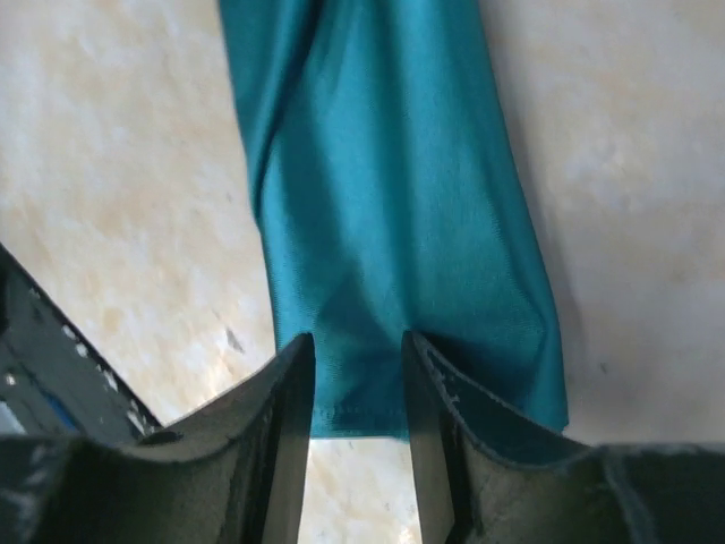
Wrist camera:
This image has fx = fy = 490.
Less than 300 millimetres from the camera: is that where the spot at (472, 350) is? (Y/N) -> Y.
distance camera the spot at (582, 82)
I need it in millimeters. No need to be exact. Digits only. -> 114
How much distance lies between the spot at (472, 350) and the spot at (598, 382), point to point? I need it in millimeters. No need to be exact. Digits only. -> 33
The spot at (598, 382) closer than the spot at (93, 419)? (Y/N) -> Y.
How far away does the spot at (432, 127) sit from the point where this was shot? I need it in millimeters. No need to be exact. Digits only. -> 133
If I'm looking through this camera, how far away is the spot at (295, 127)? I need it in millimeters. No need to be exact. Digits only. -> 161
If I'm looking through this camera, how far away is the spot at (545, 300)? I need it in millimeters. No need to be exact. Digits only. -> 126
Give me the direct distance from the spot at (295, 127) to the spot at (432, 127). I need it in millimeters. No need to be exact. Digits only. -> 50
